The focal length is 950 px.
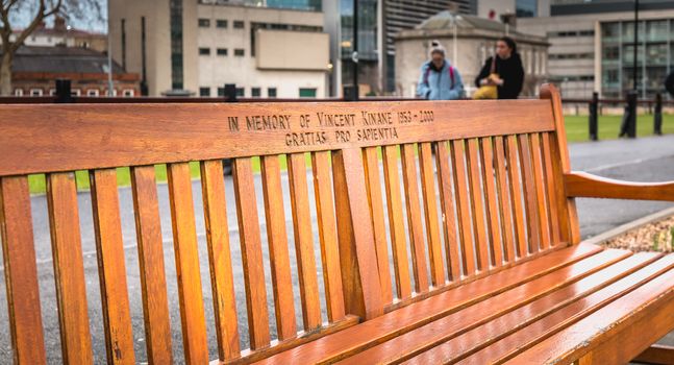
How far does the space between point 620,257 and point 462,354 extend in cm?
158

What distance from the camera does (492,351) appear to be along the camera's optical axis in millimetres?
2297

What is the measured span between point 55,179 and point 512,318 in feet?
4.41

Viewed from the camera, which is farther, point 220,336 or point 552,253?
point 552,253

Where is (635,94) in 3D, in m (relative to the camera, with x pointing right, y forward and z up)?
(7.88, 25.16, 2.32)

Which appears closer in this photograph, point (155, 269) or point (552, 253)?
point (155, 269)

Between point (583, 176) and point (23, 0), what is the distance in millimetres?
43340

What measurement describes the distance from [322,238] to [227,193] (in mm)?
8180

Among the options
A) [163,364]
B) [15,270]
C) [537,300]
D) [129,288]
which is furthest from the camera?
[129,288]

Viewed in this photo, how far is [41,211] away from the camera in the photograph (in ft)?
30.2

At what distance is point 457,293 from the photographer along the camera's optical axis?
3.02 m

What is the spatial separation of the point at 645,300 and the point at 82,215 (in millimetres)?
6747

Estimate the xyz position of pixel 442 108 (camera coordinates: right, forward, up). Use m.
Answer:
(0.35, 3.15, 0.24)

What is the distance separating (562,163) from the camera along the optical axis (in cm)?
389

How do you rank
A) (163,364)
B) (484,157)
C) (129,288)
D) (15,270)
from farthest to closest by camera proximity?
1. (129,288)
2. (484,157)
3. (163,364)
4. (15,270)

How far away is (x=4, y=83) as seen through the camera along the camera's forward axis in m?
40.6

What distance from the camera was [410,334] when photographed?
251 cm

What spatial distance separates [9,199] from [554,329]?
1408mm

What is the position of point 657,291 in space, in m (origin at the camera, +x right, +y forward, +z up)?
(0.99, 2.93, -0.33)

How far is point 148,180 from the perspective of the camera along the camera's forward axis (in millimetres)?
2084

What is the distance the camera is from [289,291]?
98.7 inches

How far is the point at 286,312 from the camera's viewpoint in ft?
8.13

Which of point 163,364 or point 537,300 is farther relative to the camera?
point 537,300
